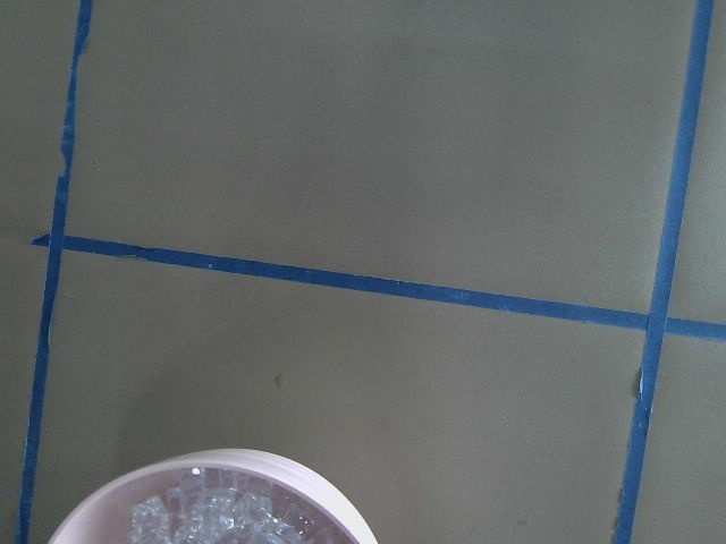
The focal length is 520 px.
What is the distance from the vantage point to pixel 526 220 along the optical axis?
1.093 feet

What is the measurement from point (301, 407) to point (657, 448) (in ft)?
0.747

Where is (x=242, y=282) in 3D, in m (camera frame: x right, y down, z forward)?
(-0.082, 0.008, 0.354)

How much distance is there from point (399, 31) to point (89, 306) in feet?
0.925

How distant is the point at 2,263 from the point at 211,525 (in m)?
0.236

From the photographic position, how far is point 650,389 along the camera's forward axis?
1.074 ft

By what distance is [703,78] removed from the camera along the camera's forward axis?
320mm

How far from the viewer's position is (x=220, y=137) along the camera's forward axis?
0.353m

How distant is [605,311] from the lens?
0.329 metres

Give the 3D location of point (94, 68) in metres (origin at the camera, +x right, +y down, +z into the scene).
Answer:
(-0.187, -0.140, 0.362)

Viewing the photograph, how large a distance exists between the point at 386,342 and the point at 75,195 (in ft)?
0.783

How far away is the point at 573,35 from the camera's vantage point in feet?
1.076

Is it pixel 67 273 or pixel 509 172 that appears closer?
pixel 509 172

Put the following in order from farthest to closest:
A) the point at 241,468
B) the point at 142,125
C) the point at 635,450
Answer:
the point at 142,125 → the point at 635,450 → the point at 241,468

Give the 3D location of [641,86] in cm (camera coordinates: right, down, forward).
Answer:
(17.2, -11.4, 32.4)

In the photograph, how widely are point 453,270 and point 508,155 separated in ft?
0.265

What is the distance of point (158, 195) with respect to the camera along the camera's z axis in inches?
14.12

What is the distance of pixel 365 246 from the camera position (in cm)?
34.4

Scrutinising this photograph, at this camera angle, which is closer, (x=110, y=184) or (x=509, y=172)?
(x=509, y=172)

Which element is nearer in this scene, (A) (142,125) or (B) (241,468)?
(B) (241,468)

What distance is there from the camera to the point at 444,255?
339 mm

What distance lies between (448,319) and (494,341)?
0.032 meters

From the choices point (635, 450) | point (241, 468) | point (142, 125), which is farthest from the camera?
point (142, 125)
